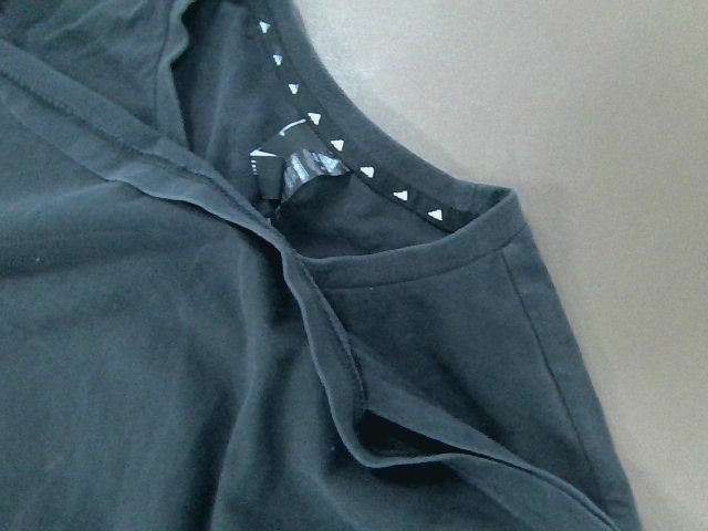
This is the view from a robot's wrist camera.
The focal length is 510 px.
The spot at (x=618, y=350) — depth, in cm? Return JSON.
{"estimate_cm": 22.1}

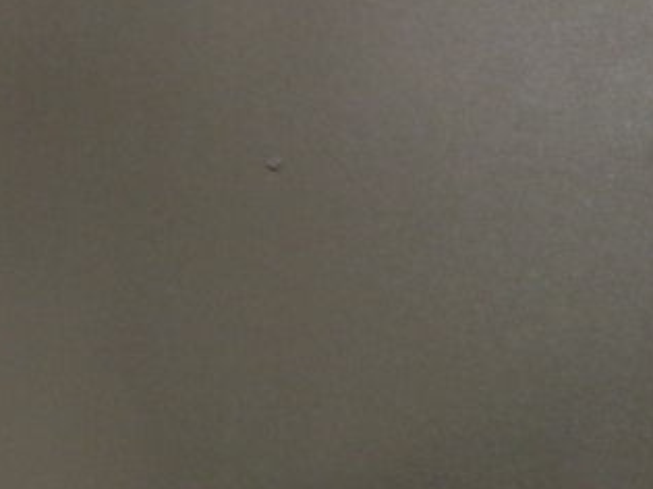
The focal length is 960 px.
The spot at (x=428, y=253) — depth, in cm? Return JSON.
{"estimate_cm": 21.9}

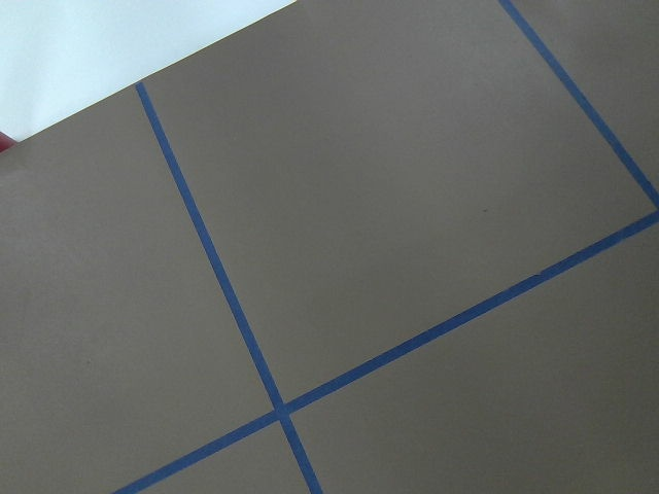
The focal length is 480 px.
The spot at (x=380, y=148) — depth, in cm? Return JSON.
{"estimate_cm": 49.1}

